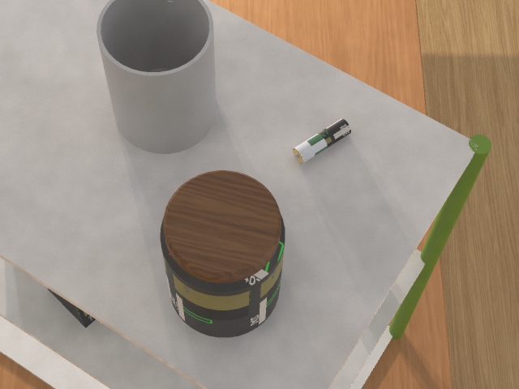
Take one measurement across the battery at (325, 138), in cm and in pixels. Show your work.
True size ≈ 5.2 cm
Edge pixels: (295, 157), (348, 124)
Size in the image = √((348 - 295)² + (157 - 124)²) = 62 px
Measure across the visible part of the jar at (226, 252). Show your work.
True size ≈ 8.0 cm
Edge pixels: (165, 263), (284, 243)
Size in the image = √((284 - 165)² + (263 - 243)²) = 121 px
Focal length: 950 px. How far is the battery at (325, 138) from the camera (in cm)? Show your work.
Distance = focal length · true size / size in the image = 950 · 5.2 / 62 = 79.7 cm
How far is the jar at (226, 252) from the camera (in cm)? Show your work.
Distance = focal length · true size / size in the image = 950 · 8.0 / 121 = 62.8 cm
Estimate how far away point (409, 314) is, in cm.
112.3
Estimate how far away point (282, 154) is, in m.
0.776
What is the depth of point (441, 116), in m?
2.082
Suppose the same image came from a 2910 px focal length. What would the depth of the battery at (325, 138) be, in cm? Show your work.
Distance = focal length · true size / size in the image = 2910 · 5.2 / 62 = 244.1 cm
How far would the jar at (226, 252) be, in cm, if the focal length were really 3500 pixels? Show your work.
Distance = focal length · true size / size in the image = 3500 · 8.0 / 121 = 231.4 cm
